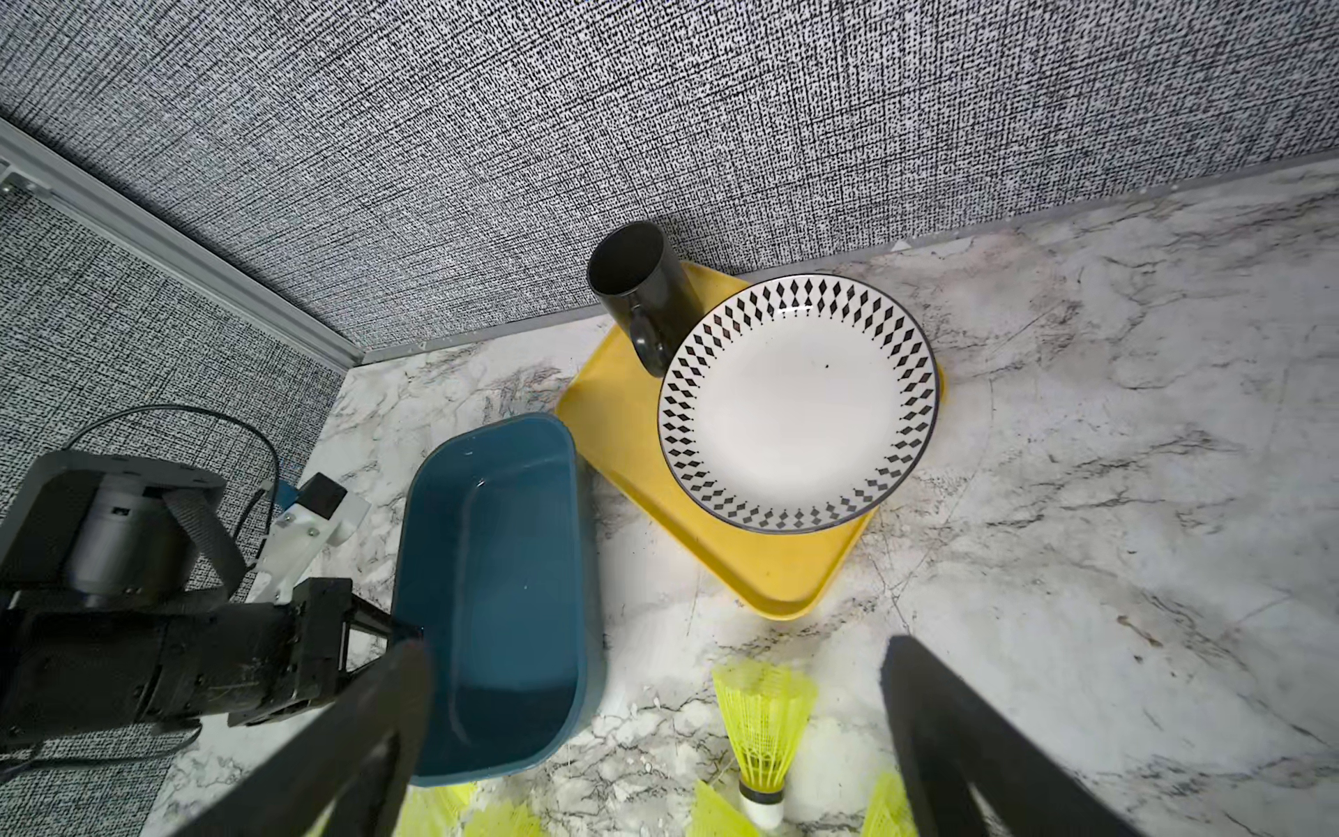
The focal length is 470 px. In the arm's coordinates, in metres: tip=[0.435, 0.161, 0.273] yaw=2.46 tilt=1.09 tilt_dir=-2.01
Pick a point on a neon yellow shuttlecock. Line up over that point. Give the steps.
Neon yellow shuttlecock: at (886, 806)
Going straight down, the gripper lands at: (829, 714)
Gap right in the image ~ 0.024 m
Gap up in the image ~ -0.038 m
Image right, in the arm's axes = (cos(yaw), sin(yaw)) = (cos(2.46), sin(2.46)) = (-0.777, 0.630)
Image up, in the arm's axes = (-sin(yaw), cos(yaw)) = (-0.630, -0.777)
Move = gap right * image right + gap up * image up = 0.024 * (-0.777, 0.630) + (-0.038) * (-0.630, -0.777) = (0.005, 0.045) m
Goal = tip + move = (0.435, 0.161) + (0.005, 0.045) = (0.440, 0.206) m
Distance to move = sqrt(0.005**2 + 0.045**2) = 0.045 m
Lined up already (within 0.02 m)? 0.045 >= 0.02, so no
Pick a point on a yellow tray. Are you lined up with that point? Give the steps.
Yellow tray: at (778, 570)
Going straight down, the gripper lands at: (829, 714)
Gap right in the image ~ -0.019 m
Gap up in the image ~ 0.084 m
Image right, in the arm's axes = (cos(yaw), sin(yaw)) = (cos(2.46), sin(2.46)) = (-0.777, 0.630)
Image up, in the arm's axes = (-sin(yaw), cos(yaw)) = (-0.630, -0.777)
Move = gap right * image right + gap up * image up = -0.019 * (-0.777, 0.630) + 0.084 * (-0.630, -0.777) = (-0.038, -0.077) m
Goal = tip + move = (0.435, 0.161) + (-0.038, -0.077) = (0.397, 0.084) m
Distance to move = sqrt((-0.038)**2 + (-0.077)**2) = 0.086 m
Lined up (within 0.02 m)? 0.086 >= 0.02, so no
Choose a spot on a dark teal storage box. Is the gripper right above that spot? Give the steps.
Dark teal storage box: at (495, 573)
Going straight down, the gripper lands at: (829, 714)
Gap right in the image ~ -0.275 m
Gap up in the image ~ 0.105 m
Image right, in the arm's axes = (cos(yaw), sin(yaw)) = (cos(2.46), sin(2.46)) = (-0.777, 0.630)
Image up, in the arm's axes = (-sin(yaw), cos(yaw)) = (-0.630, -0.777)
Move = gap right * image right + gap up * image up = -0.275 * (-0.777, 0.630) + 0.105 * (-0.630, -0.777) = (0.148, -0.255) m
Goal = tip + move = (0.435, 0.161) + (0.148, -0.255) = (0.583, -0.094) m
Distance to move = sqrt(0.148**2 + (-0.255)**2) = 0.295 m
Lined up (within 0.02 m)? 0.295 >= 0.02, so no
